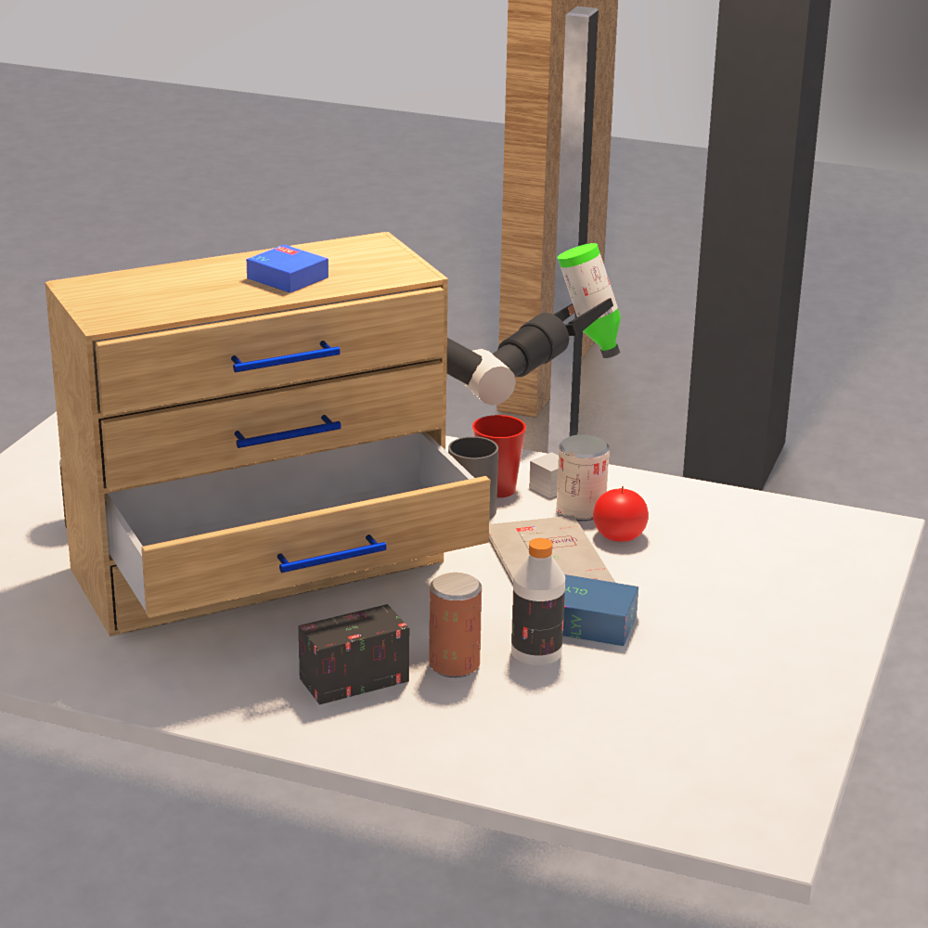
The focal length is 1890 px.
<question>Roughly how far is the block at pixel (544, 474) from the box at pixel (287, 268) in the actual scene?
A) 0.61 m
B) 0.24 m
C) 0.38 m</question>
<answer>A</answer>
<question>Work out how far the box at pixel (287, 268) is from the camera's viewpoint.
A) 2.44 m
B) 1.44 m</question>
<answer>A</answer>
<question>What's the camera's distance to the block at pixel (544, 474)?
A) 4.24 m
B) 2.86 m</question>
<answer>B</answer>
<question>What's the camera's distance to the bottle at pixel (591, 293)?
A) 0.80 m
B) 5.96 m
C) 1.57 m
D) 3.06 m</question>
<answer>D</answer>
<question>From the camera, how far is the spot at pixel (585, 726)?
A) 2.33 m
B) 3.73 m</question>
<answer>A</answer>
<question>For this image, determine the depth of the spot at pixel (214, 796).
A) 3.45 m
B) 2.08 m</question>
<answer>A</answer>
<question>Measure the straight-line distance from the bottle at pixel (591, 293) to the spot at pixel (178, 236).
A) 3.26 m
B) 8.81 m
C) 5.36 m</question>
<answer>A</answer>
<question>Based on this photo, what's the distance between the spot at pixel (297, 236) and the spot at pixel (726, 703)?
A) 7.26 m
B) 1.18 m
C) 2.16 m
D) 3.96 m</question>
<answer>D</answer>
